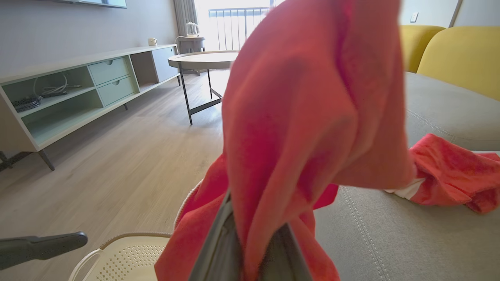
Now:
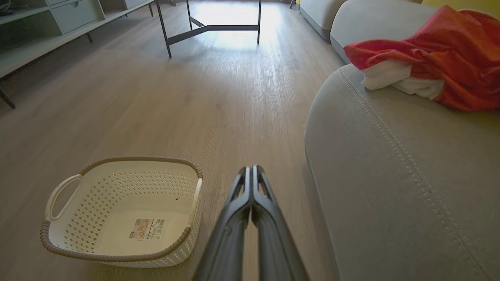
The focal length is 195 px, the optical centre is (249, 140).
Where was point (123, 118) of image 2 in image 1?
[144, 184]
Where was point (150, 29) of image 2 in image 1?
[177, 97]
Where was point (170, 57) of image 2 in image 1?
[191, 124]
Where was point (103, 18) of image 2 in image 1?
[138, 91]
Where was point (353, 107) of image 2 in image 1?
[340, 199]
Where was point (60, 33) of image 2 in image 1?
[101, 106]
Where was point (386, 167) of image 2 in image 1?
[365, 270]
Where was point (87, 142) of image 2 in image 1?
[110, 207]
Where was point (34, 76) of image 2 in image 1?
[74, 140]
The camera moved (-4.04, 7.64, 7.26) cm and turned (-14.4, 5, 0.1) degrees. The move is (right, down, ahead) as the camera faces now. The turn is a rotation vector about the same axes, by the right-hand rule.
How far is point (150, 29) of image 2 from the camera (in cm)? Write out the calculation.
In image 1: (177, 97)
Lens distortion: small
With the camera's turn undone = (177, 97) rotated by (14.4, -5, -0.1) degrees = (149, 38)
Shift in y = 38 − 29 = 9 px, too small to triangulate
Depth ≈ 183.9 cm
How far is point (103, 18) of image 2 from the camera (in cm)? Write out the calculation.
In image 1: (138, 91)
Lens distortion: too large to triangulate
Depth ≈ 142.0 cm
